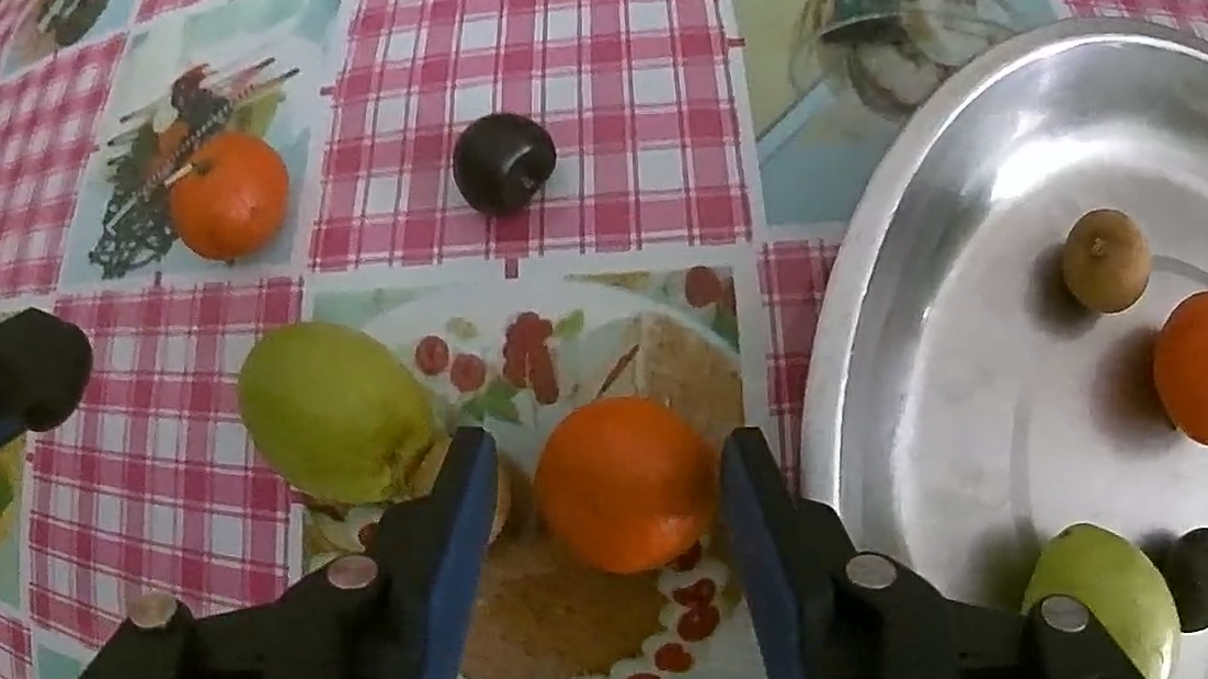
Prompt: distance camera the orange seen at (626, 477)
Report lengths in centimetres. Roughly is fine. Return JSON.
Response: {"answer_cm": 12}

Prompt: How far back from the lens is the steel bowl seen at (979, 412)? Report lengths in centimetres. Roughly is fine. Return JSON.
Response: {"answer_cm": 14}

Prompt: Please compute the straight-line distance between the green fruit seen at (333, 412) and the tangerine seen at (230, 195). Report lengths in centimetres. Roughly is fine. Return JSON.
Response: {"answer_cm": 8}

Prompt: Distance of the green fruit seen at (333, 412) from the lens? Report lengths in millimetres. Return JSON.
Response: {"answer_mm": 130}

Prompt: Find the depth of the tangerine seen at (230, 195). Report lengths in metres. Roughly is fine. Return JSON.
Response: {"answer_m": 0.16}

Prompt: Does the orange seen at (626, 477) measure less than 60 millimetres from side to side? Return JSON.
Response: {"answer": true}

